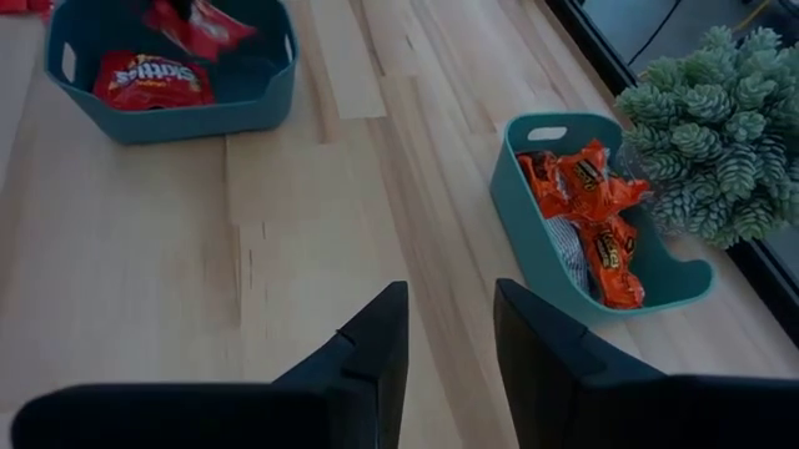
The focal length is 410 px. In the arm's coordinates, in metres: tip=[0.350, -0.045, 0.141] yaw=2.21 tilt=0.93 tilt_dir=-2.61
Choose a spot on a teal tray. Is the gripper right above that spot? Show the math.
Teal tray: at (95, 25)
Where the gripper would land: (385, 397)
Error right in the picture ~ -0.226 m
Error up in the picture ~ 0.240 m
Picture right, in the arm's axes = (cos(yaw), sin(yaw)) = (cos(2.21), sin(2.21)) = (-0.597, 0.803)
Picture up, in the arm's axes = (-sin(yaw), cos(yaw)) = (-0.803, -0.597)
Move = error right * picture right + error up * picture up = -0.226 * (-0.597, 0.803) + 0.240 * (-0.803, -0.597) = (-0.058, -0.325) m
New position = tip + move = (0.350, -0.045) + (-0.058, -0.325) = (0.292, -0.370) m
Length of the move = sqrt((-0.058)**2 + (-0.325)**2) = 0.330 m
Lined up (within 0.02 m)? 0.330 >= 0.02, so no
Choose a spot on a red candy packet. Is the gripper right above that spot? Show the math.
Red candy packet: at (145, 82)
Where the gripper would land: (385, 397)
Error right in the picture ~ -0.187 m
Error up in the picture ~ 0.206 m
Picture right, in the arm's axes = (cos(yaw), sin(yaw)) = (cos(2.21), sin(2.21)) = (-0.597, 0.803)
Picture up, in the arm's axes = (-sin(yaw), cos(yaw)) = (-0.803, -0.597)
Move = error right * picture right + error up * picture up = -0.187 * (-0.597, 0.803) + 0.206 * (-0.803, -0.597) = (-0.054, -0.273) m
New position = tip + move = (0.350, -0.045) + (-0.054, -0.273) = (0.296, -0.318) m
Length of the move = sqrt((-0.054)**2 + (-0.273)**2) = 0.278 m
Lined up (within 0.02 m)? 0.278 >= 0.02, so no
